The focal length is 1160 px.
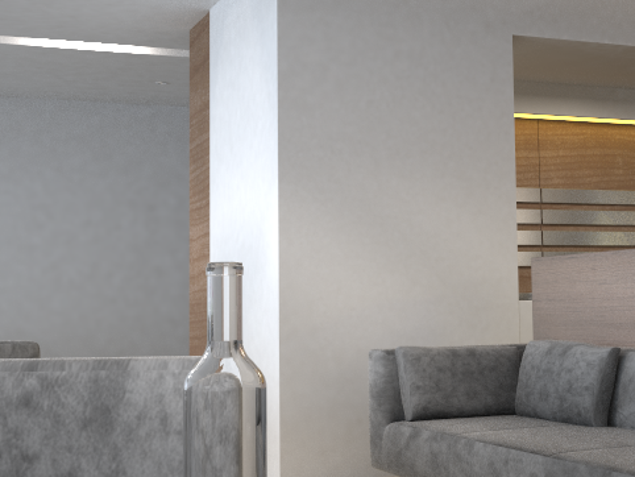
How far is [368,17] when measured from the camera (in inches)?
222

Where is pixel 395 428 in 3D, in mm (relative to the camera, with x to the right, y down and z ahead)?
(313, 757, 4651)

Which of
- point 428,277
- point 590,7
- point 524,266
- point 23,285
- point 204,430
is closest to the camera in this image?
point 204,430

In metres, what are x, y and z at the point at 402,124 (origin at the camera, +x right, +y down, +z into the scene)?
(0.41, -0.56, 5.66)

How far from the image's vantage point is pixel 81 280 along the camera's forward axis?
962 centimetres

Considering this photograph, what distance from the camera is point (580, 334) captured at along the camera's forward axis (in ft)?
15.9

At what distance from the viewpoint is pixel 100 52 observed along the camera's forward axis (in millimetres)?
7840

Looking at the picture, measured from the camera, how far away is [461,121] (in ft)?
18.9

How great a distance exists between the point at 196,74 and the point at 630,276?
3373mm

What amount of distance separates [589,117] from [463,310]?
2.22 m

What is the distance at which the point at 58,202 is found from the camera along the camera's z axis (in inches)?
378

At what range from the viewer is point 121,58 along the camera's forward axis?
26.4 ft

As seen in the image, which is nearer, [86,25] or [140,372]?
[140,372]

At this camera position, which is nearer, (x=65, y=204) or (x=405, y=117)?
(x=405, y=117)

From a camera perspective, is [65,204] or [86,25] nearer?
[86,25]

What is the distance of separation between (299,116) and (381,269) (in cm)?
82

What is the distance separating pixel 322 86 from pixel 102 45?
2.74 m

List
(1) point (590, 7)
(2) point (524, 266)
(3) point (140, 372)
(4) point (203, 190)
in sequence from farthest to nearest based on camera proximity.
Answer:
(2) point (524, 266) → (4) point (203, 190) → (1) point (590, 7) → (3) point (140, 372)

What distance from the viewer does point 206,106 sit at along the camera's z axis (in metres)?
6.79

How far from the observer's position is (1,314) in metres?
9.41

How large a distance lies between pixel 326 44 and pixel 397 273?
1147 mm

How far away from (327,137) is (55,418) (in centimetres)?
448

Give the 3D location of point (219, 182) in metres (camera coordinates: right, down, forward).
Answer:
(-0.53, -0.31, 6.45)
